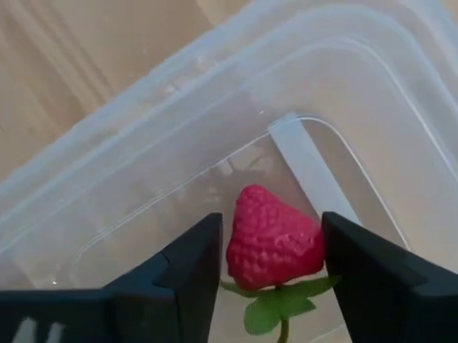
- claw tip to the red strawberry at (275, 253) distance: 0.7 inches
